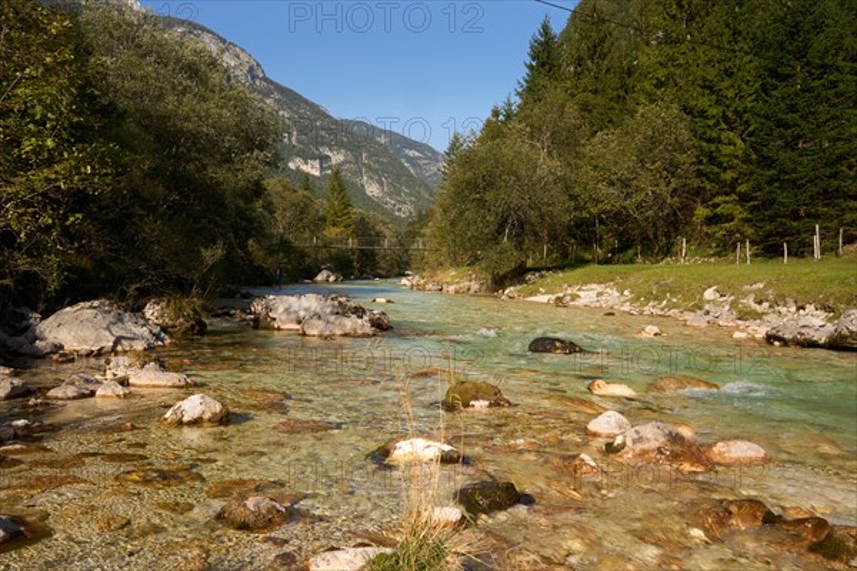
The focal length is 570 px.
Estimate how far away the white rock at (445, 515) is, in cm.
580.1
